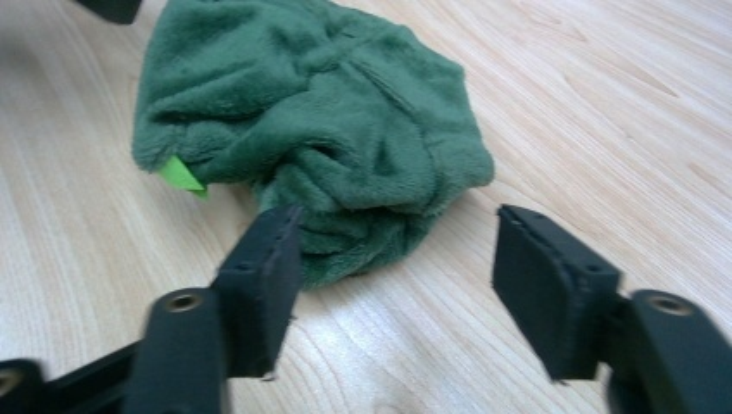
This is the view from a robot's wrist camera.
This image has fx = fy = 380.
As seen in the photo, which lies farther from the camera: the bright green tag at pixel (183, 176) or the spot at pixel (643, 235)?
the spot at pixel (643, 235)
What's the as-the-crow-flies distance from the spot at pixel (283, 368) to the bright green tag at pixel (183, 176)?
approximately 3.3 inches
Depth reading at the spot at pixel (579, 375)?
approximately 2.9 inches
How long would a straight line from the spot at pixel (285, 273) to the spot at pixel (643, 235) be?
approximately 7.5 inches
